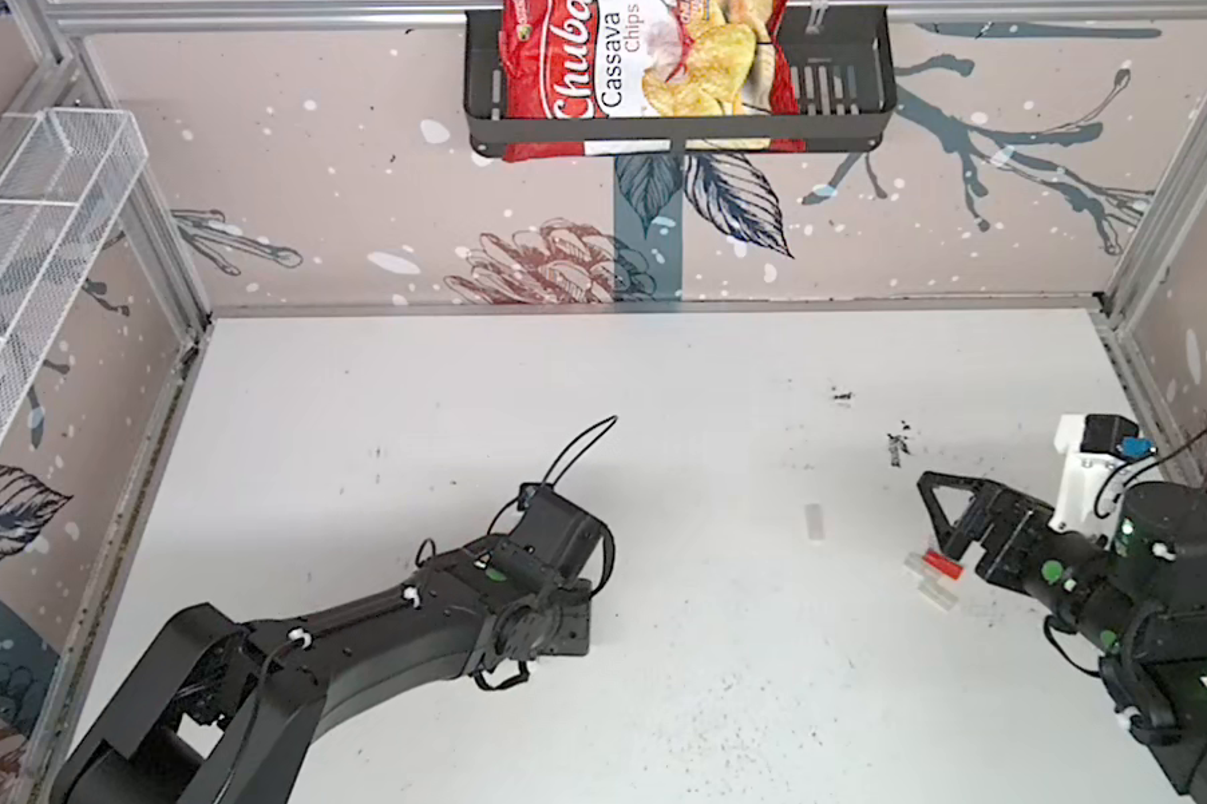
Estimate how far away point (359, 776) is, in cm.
87.5
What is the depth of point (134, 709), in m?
0.473
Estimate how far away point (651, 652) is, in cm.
93.8
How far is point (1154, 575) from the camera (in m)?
0.600
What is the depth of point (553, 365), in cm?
122.5
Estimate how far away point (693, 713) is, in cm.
89.9
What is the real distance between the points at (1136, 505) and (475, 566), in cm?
43.5
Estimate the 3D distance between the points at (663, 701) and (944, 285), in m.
0.670
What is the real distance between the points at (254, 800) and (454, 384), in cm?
73.7
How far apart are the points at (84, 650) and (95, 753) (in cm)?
60.6
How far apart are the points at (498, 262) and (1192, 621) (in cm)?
86.5
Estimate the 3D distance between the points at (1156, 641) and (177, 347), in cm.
113.6
